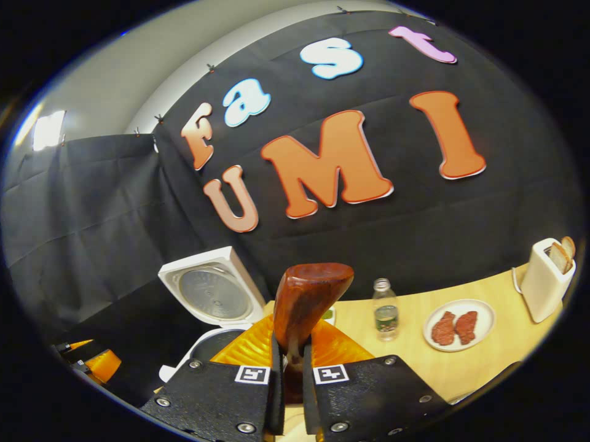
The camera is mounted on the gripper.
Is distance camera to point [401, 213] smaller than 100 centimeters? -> yes
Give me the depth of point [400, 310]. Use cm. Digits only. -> 47.0
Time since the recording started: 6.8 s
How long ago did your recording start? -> The recording started 6.8 seconds ago.
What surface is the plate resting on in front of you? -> A light wood-coloured tabletop.
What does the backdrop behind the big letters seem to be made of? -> It seems to be made of black fabric.
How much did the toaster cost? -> Can't tell from the photo.
